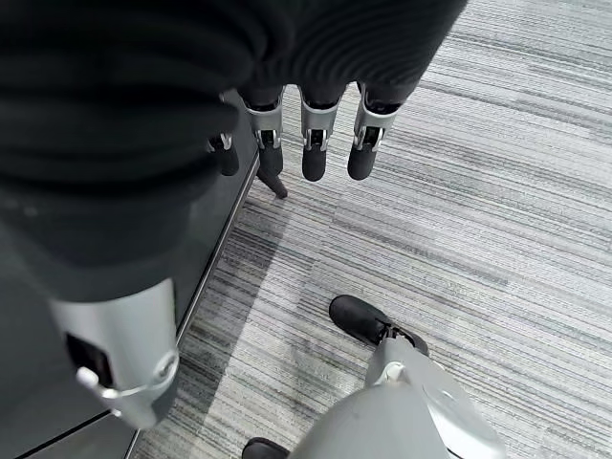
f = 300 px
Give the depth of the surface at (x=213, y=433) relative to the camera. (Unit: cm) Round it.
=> ~60 centimeters
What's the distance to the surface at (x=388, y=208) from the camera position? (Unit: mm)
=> ~604 millimeters
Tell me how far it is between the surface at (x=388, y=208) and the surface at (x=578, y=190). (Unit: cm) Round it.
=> ~33 centimeters
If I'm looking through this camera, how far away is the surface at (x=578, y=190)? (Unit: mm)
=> ~538 millimeters
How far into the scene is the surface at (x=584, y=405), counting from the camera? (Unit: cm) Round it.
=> ~49 centimeters
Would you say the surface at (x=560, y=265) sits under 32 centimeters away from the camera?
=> no
